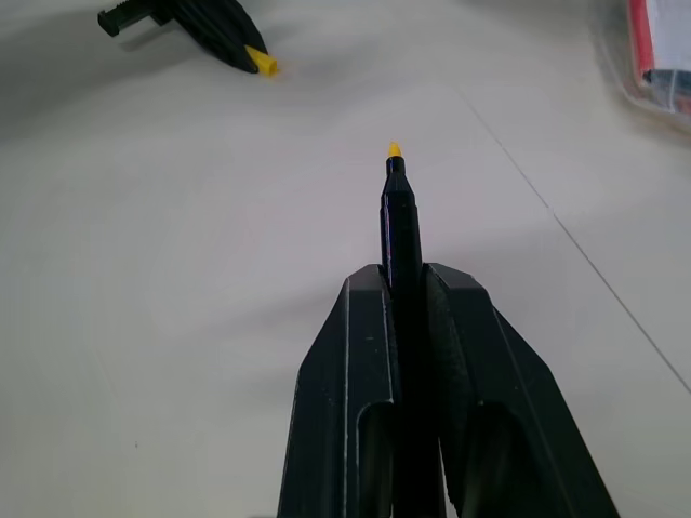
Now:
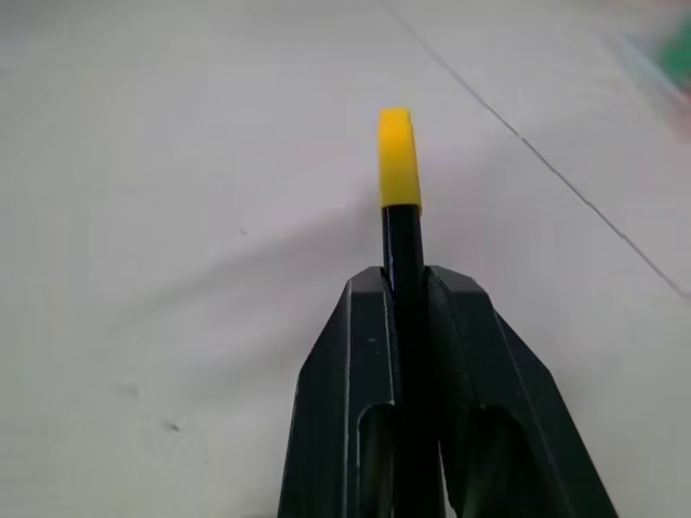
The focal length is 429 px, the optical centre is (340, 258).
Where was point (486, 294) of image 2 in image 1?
on the gripper
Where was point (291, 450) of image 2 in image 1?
on the gripper
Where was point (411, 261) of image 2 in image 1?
on the gripper
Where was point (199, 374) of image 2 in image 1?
out of view
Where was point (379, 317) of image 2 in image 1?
on the gripper
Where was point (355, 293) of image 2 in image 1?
on the gripper
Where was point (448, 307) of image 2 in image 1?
on the gripper
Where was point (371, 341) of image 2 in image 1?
on the gripper
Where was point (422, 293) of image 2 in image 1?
on the gripper
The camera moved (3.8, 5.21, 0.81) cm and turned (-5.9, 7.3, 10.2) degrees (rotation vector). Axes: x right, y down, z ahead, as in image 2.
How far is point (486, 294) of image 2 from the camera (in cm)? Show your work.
Same point in image 1: it moves with the camera, so can't triangulate
Depth ≈ 7.5 cm
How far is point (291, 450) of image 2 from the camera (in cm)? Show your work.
Same point in image 1: it moves with the camera, so can't triangulate
Depth ≈ 5.7 cm
